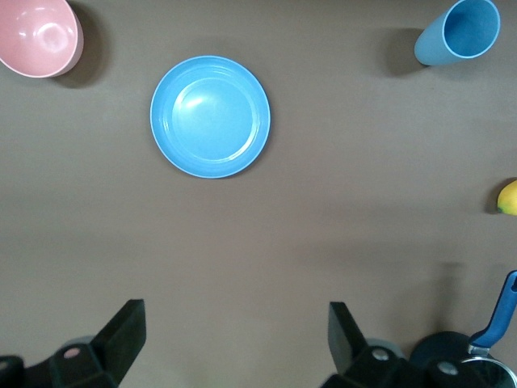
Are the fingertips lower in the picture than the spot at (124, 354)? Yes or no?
No.
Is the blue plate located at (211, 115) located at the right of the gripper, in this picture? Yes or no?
no
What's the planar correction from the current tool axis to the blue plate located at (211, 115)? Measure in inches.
The in-plane displacement from the gripper axis to the blue plate located at (211, 115) amounts to 2.7in to the left and 5.9in up.
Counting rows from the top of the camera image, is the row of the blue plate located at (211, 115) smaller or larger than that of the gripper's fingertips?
The row number is smaller for the blue plate located at (211, 115).
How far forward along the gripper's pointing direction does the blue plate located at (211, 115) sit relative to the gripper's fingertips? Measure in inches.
Only counting the approach direction, the blue plate located at (211, 115) is forward of the fingertip plane by 15.4in.
